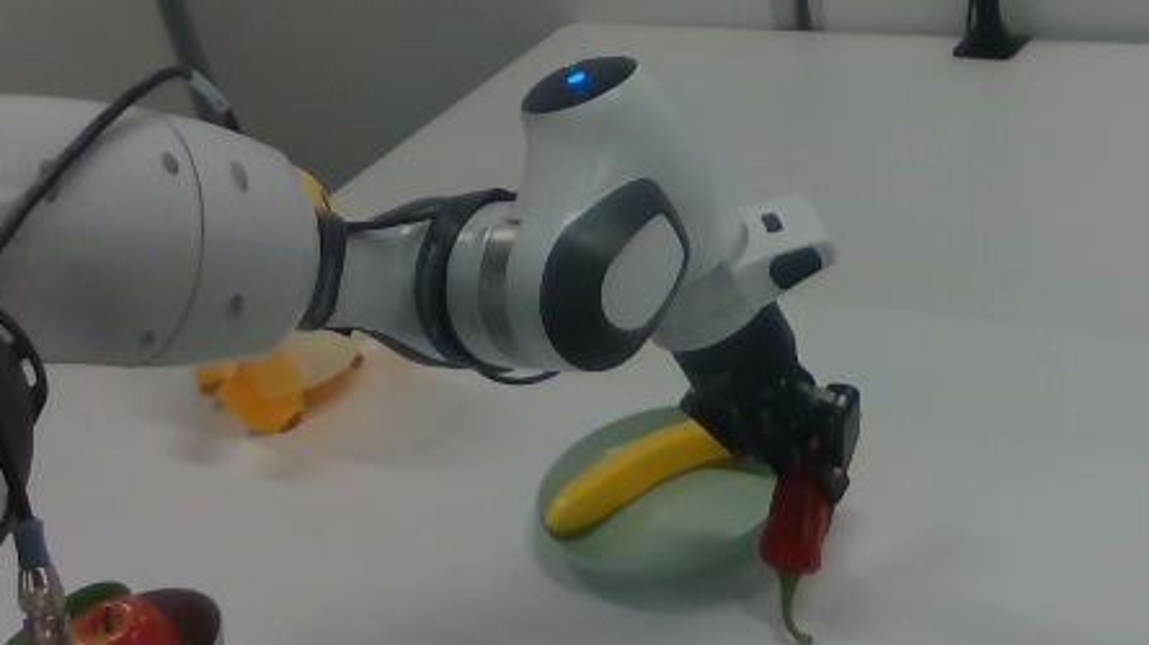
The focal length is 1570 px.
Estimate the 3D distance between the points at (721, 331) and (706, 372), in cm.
4.1
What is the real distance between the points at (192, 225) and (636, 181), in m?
0.28
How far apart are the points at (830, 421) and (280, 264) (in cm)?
42.1
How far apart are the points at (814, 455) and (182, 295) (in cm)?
49.2
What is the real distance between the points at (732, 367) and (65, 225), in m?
0.45
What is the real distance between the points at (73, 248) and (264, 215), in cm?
8.2
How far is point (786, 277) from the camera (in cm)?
94.6
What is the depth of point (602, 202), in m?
0.84
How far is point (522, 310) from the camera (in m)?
0.83
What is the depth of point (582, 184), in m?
0.84
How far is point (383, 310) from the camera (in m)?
0.87
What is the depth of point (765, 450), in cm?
106.5
